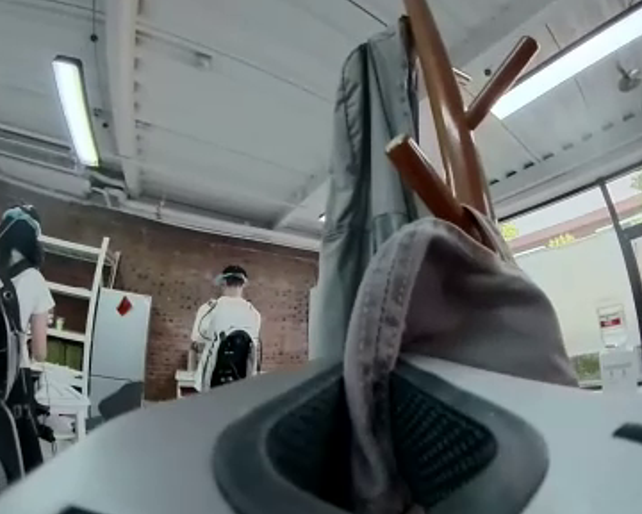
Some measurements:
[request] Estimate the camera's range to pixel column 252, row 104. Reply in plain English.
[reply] From the viewpoint of this photo, pixel column 252, row 104 is 194.8 centimeters away.
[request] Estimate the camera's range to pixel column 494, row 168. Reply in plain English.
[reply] From the viewpoint of this photo, pixel column 494, row 168 is 251.3 centimeters away.
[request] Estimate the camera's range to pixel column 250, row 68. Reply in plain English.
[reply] From the viewpoint of this photo, pixel column 250, row 68 is 161.5 centimeters away.
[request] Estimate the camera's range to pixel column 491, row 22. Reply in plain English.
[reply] From the viewpoint of this photo, pixel column 491, row 22 is 101.9 centimeters away.
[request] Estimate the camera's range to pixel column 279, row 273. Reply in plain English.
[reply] From the viewpoint of this photo, pixel column 279, row 273 is 401.6 centimeters away.
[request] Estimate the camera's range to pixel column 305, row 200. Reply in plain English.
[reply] From the viewpoint of this photo, pixel column 305, row 200 is 312.2 centimeters away.
